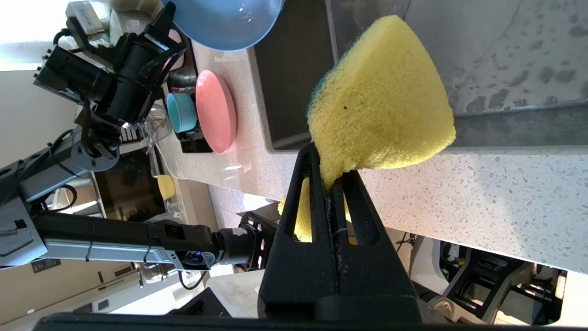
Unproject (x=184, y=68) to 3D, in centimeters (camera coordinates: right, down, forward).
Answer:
(-33.7, -30.4, 90.4)

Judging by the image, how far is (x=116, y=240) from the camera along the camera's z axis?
1.711 feet

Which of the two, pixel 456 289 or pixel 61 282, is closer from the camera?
pixel 456 289

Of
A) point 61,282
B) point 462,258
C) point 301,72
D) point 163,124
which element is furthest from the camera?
point 61,282

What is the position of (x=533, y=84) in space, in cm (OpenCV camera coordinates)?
(32.9, -11.4, 40.2)

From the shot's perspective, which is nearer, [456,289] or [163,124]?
[456,289]

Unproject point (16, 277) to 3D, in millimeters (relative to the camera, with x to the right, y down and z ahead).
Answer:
(-2873, 1142, 3041)

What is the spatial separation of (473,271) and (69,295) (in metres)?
4.098

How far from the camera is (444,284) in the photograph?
105.6 cm

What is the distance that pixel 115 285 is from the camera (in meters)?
3.556

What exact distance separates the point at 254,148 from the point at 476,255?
784mm

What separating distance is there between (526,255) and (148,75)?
49.6 centimetres

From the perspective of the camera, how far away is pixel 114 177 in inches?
54.82

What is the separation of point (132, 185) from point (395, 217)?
141.1 cm

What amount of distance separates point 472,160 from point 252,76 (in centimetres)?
43.4

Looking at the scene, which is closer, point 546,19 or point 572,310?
point 546,19

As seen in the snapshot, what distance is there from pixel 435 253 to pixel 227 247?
79.2cm

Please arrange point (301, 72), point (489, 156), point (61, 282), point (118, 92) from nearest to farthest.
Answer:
point (489, 156)
point (118, 92)
point (301, 72)
point (61, 282)

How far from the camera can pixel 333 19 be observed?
65.0 cm

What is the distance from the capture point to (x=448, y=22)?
463 millimetres

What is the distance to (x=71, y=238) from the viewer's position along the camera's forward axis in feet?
1.572

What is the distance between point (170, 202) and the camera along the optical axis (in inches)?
58.86

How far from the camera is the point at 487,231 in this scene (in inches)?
11.29
